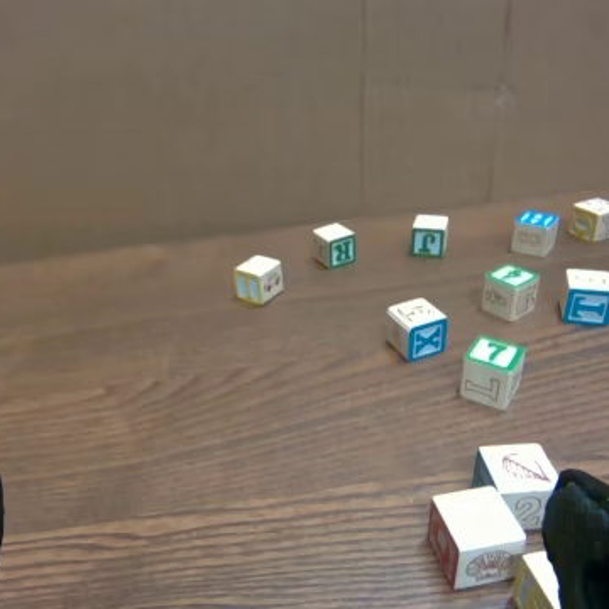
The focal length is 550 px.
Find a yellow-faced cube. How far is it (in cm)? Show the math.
Location: (259, 278)
Endpoints: (259, 256), (259, 303)
Apparent size = 303 - 256 = 47 px
Physical size ≈ 4.1 cm
Distance = focal length * physical size / apparent size = 550 * 4.1 / 47 = 48.0 cm
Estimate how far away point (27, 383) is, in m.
0.415
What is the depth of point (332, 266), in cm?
51.9
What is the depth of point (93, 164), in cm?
59.1
